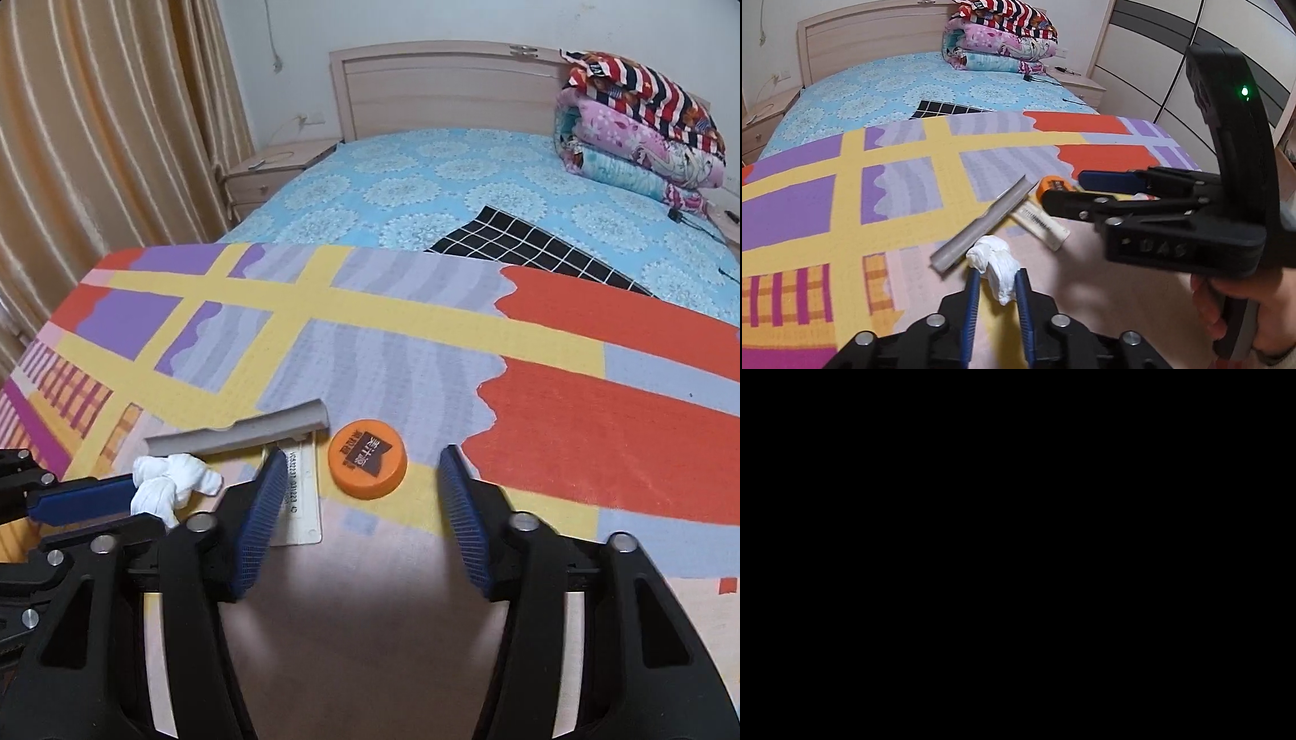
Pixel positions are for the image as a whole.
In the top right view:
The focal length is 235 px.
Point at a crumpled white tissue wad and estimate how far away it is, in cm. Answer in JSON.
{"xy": [1001, 262], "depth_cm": 12.3}
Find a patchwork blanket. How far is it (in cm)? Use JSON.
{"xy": [899, 194], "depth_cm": 16.8}
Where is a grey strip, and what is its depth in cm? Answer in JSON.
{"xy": [987, 219], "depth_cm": 15.3}
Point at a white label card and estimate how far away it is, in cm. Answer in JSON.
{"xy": [1042, 224], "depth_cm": 17.1}
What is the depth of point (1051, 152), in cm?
23.1
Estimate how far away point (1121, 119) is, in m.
0.335
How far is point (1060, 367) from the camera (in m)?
0.062
